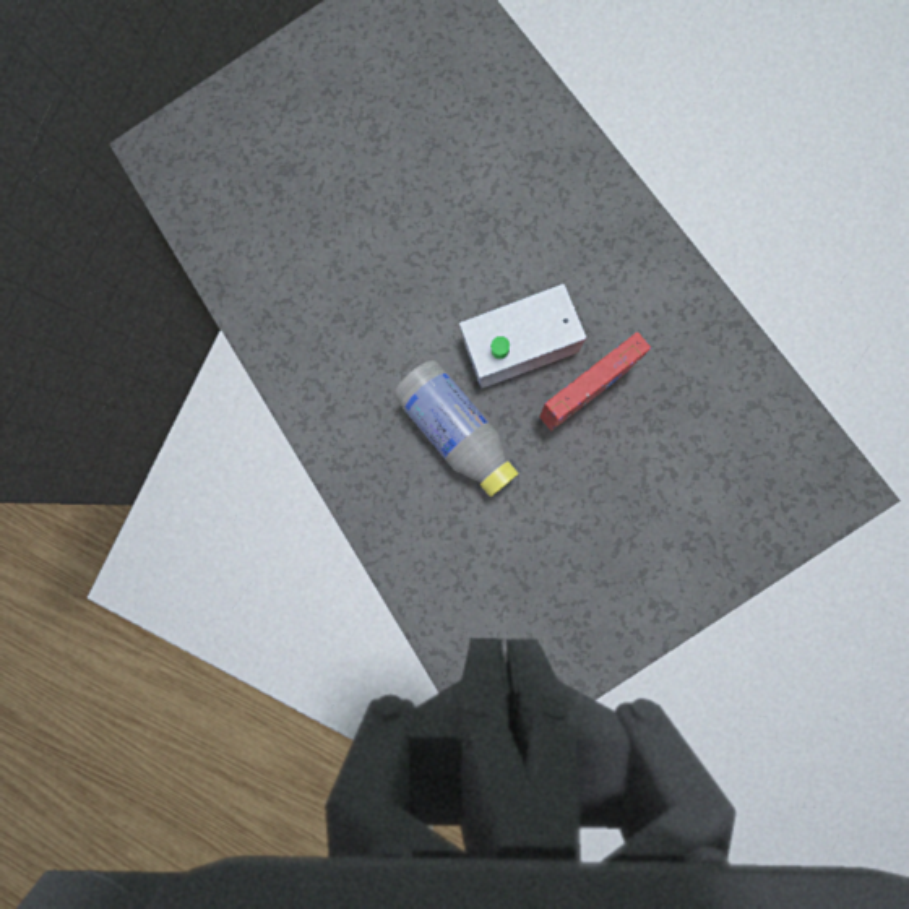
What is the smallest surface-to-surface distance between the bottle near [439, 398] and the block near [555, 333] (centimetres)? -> 1.7 centimetres
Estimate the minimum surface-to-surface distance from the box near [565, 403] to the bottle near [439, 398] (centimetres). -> 4.0 centimetres
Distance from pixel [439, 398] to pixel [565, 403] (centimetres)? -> 9.9 centimetres
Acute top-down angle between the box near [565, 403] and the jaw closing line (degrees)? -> 38°
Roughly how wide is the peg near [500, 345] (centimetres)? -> 1.6 centimetres
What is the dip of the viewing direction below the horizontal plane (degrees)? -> 82°
